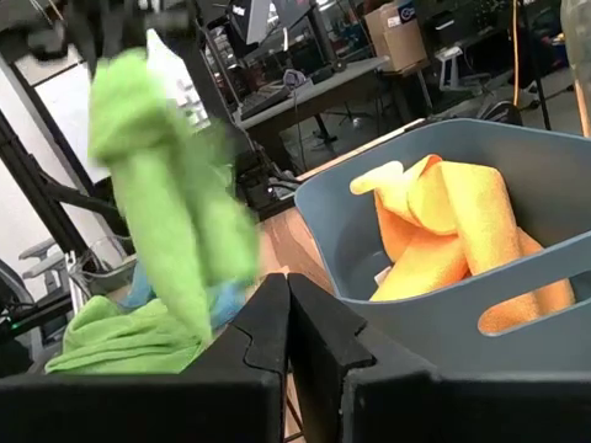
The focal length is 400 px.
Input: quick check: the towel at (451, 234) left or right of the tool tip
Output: Right.
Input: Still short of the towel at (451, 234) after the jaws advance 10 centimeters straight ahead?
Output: Yep.
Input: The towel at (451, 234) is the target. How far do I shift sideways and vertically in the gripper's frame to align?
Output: 16.5 centimeters to the right, 7.8 centimeters down.
